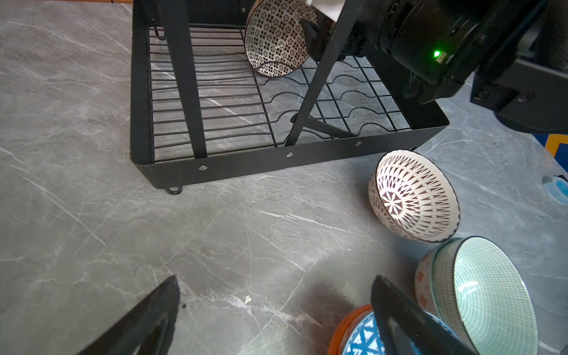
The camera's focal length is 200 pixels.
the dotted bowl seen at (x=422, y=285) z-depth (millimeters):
215
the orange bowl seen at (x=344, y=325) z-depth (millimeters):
175
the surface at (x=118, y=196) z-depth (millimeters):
228
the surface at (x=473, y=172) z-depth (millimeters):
368
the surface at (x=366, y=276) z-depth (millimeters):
248
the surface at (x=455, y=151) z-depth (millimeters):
382
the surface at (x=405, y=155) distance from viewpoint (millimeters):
276
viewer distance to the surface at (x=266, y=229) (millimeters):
247
